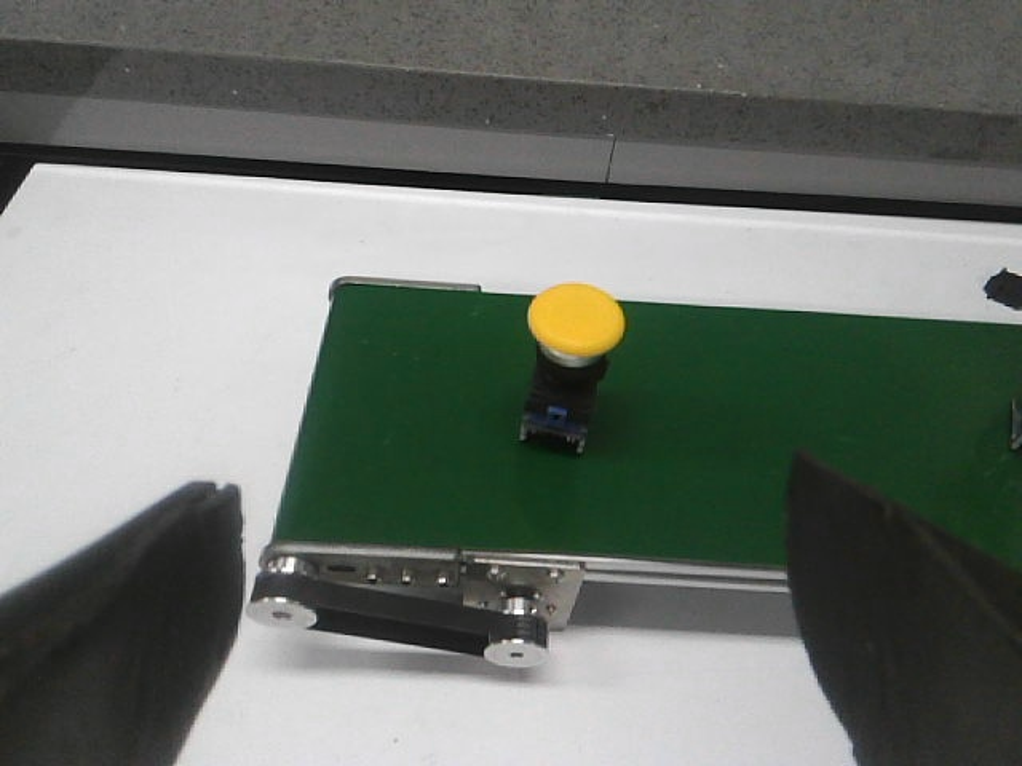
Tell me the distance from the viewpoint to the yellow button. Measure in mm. 307 millimeters
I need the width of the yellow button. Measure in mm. 38 millimeters
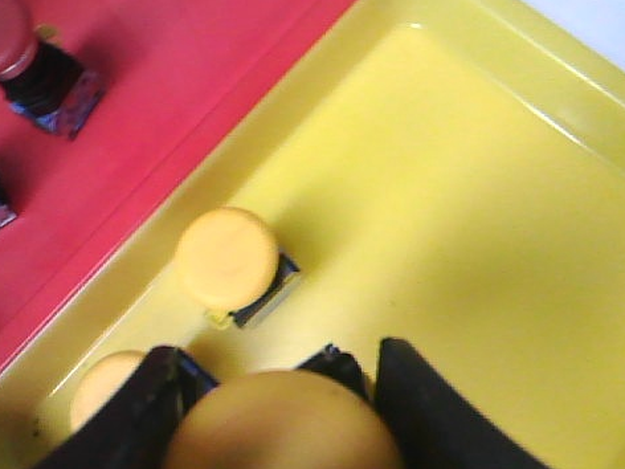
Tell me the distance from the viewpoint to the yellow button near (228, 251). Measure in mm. 238 millimeters
